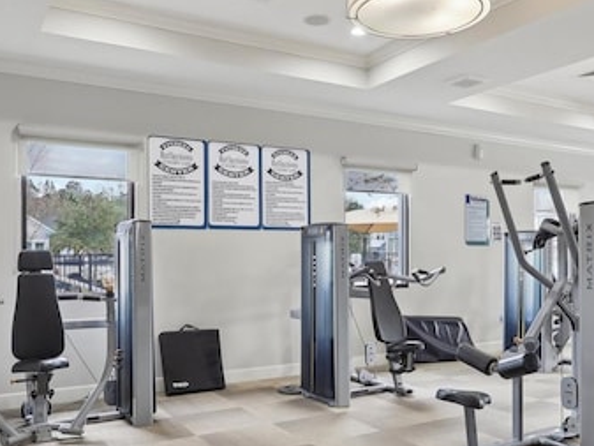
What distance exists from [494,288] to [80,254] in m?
5.14

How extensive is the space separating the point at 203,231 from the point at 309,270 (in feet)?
3.77

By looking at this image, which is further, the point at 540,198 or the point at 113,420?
the point at 540,198

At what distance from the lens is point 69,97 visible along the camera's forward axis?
5596 millimetres

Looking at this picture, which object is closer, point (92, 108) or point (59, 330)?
point (59, 330)

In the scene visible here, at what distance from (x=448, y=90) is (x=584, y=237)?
10.4ft

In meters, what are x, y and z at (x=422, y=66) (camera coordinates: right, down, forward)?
(1.07, -1.33, 5.38)

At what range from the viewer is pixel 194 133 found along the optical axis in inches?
241

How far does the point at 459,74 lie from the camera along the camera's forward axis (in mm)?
5583

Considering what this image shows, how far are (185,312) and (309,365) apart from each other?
1330 millimetres

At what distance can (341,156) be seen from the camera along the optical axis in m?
6.91

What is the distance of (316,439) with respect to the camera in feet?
13.7

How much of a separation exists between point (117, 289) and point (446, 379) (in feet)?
10.9

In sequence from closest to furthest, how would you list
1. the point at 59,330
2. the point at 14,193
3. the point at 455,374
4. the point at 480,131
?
the point at 59,330 < the point at 14,193 < the point at 455,374 < the point at 480,131

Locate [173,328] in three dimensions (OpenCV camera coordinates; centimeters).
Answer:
(-117, 101, 591)

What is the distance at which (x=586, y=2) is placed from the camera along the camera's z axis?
13.2 feet

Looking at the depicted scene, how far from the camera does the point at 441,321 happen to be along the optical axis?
731 cm

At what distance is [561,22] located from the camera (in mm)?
4350

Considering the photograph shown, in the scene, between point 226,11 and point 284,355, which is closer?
point 226,11

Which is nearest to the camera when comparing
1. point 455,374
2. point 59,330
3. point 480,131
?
point 59,330

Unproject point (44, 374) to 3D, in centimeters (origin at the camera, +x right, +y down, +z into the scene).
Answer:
(-170, 103, 421)

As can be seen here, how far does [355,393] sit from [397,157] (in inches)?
117

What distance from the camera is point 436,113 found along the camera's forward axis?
706 centimetres
